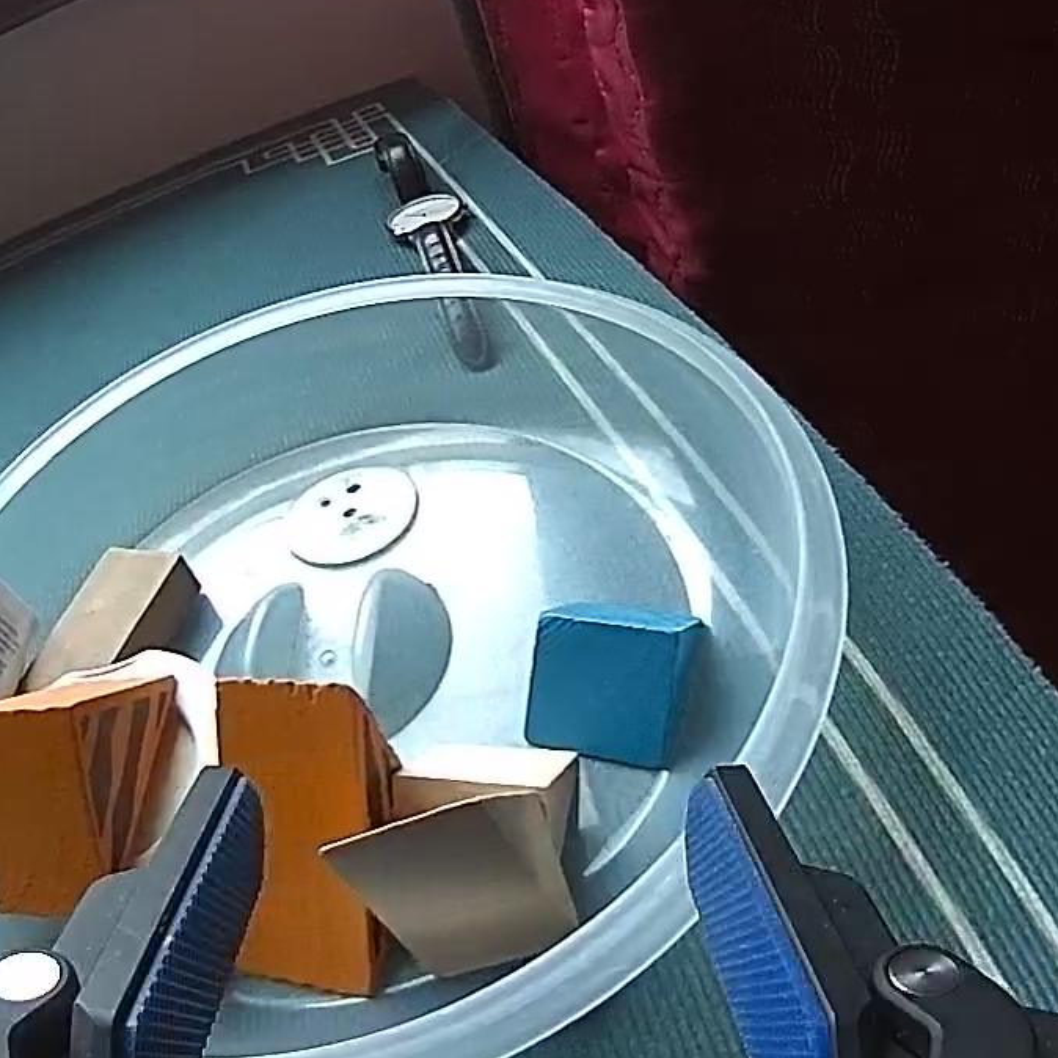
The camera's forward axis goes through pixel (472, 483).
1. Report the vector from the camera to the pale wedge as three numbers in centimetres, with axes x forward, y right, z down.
(15.2, -0.1, 5.1)
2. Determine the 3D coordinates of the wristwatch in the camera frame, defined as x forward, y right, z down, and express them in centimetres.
(37.5, -2.3, -13.0)
